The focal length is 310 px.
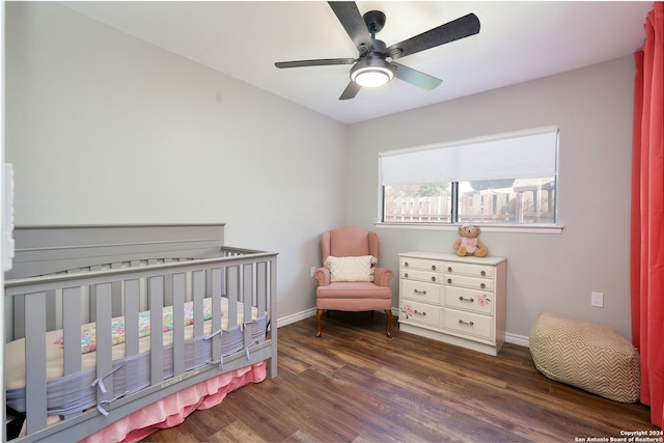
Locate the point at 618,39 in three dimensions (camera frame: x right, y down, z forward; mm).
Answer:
(1978, -1252, 2168)

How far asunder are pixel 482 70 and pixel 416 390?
100 inches

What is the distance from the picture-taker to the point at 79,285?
1.47 meters

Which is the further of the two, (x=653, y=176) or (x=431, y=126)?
(x=431, y=126)

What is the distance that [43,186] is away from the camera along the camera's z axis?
6.26 feet

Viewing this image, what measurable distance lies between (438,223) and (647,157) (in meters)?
1.71

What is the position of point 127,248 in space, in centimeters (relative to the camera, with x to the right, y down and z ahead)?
(-144, 19, 221)

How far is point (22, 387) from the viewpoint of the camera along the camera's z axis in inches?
53.4

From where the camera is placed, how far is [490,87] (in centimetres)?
296

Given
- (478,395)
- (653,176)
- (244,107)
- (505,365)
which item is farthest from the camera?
(244,107)

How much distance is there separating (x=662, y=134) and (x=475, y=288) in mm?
1573

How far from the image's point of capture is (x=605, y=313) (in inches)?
97.8

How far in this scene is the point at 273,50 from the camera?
2354 mm

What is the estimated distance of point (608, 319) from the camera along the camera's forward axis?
2471 millimetres

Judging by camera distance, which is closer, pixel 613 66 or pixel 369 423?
pixel 369 423

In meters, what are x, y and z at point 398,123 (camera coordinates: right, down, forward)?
(0.78, -1.14, 3.66)

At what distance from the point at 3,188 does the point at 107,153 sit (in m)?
1.97

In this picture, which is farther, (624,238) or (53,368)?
(624,238)

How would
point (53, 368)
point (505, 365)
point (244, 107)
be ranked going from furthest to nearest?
point (244, 107), point (505, 365), point (53, 368)

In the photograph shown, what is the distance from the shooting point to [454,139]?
3.24m

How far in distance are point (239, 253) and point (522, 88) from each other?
2.92 metres

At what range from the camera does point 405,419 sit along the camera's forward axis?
1.85 meters

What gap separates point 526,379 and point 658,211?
1.37m
